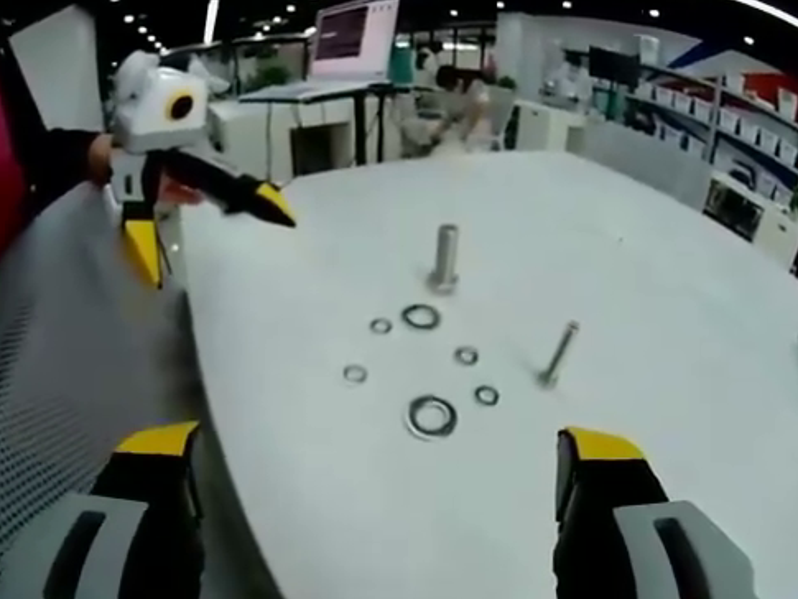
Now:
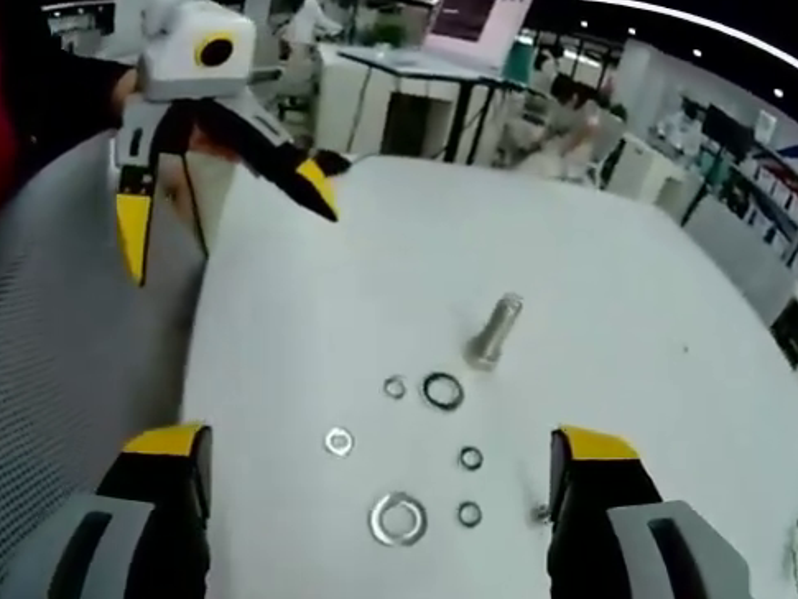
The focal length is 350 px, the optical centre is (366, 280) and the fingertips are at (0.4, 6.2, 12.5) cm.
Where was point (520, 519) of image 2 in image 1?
[530, 385]
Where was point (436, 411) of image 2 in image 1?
[422, 331]
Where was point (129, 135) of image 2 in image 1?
[121, 180]
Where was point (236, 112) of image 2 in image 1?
[198, 157]
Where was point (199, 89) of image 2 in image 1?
[168, 140]
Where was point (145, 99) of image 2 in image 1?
[126, 152]
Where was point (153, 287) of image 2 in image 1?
[159, 296]
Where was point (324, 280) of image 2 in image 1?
[295, 270]
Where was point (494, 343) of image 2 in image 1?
[448, 269]
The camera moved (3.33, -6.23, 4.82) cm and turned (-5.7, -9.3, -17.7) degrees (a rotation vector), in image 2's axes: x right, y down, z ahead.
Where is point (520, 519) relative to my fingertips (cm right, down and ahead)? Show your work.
In image 1: (530, 385)
Lens distortion: too large to triangulate
Depth ≈ 18.2 cm
Right of the camera ≈ 10.7 cm
Down from the camera ≈ 16.4 cm
From the fingertips = (right, down, depth) - fingertips = (10.7, 16.4, 18.2) - (0.4, 6.2, 12.5) = (10.3, 10.2, 5.7) cm
Would the fingertips close on that exact spot? no
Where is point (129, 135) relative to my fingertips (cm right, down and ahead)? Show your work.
In image 1: (121, 180)
Lens distortion: noticeable, but triangulation still works here
With the camera's turn undone = (121, 180) rotated by (5.7, 9.3, 17.7) degrees = (232, 93)
Parallax in x = 232 - 129 = 103 px
Pixels from centre = 232 - 366 = -134 px
Depth = (focal length · move right - pixels from centre · move ahead) / parallax = (350 · 3.33 - (-134) · 4.82) / 103 = (1165.5 - (-645.88)) / 103 = 1811.38 / 103 = 17.6 cm
Right of the camera ≈ -15.5 cm
Down from the camera ≈ -9.5 cm
From the fingertips = (right, down, depth) - fingertips = (-15.5, -9.5, 17.6) - (0.4, 6.2, 12.5) = (-15.9, -15.7, 5.1) cm
Would the fingertips close on that exact spot? no
